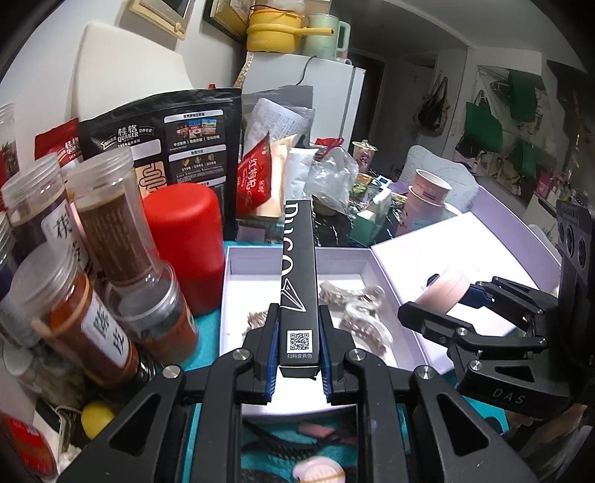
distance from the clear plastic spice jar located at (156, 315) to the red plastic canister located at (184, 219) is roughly 9.4 centimetres
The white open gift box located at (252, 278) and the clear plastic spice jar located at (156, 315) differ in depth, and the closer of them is the clear plastic spice jar.
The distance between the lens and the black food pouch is 26.1 centimetres.
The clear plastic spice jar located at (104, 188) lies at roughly 11.1 centimetres from the camera.
